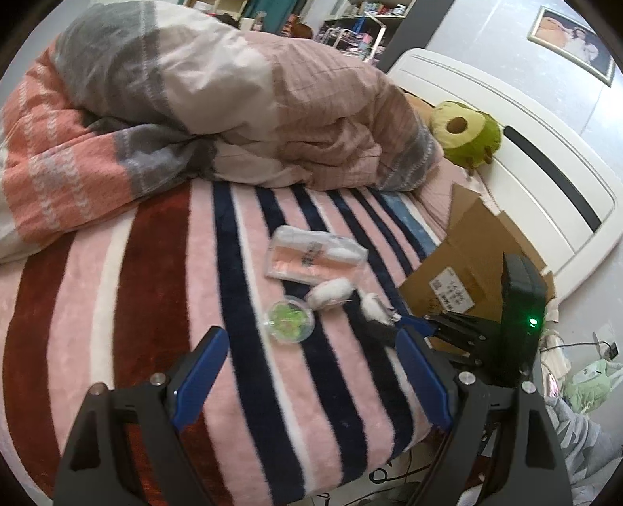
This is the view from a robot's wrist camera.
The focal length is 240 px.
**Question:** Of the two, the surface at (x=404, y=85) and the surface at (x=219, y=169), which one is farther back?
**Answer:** The surface at (x=404, y=85)

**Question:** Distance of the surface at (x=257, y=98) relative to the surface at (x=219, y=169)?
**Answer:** Approx. 13.1 centimetres

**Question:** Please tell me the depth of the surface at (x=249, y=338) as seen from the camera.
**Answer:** Approx. 20.4 centimetres

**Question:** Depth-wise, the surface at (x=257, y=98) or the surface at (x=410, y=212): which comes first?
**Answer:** The surface at (x=257, y=98)

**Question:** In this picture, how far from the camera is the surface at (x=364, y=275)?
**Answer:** Approx. 32.6 centimetres

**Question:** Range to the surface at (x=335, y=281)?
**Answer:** Approx. 24.5 centimetres

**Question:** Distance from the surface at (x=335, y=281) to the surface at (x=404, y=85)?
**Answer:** Approx. 138.2 centimetres

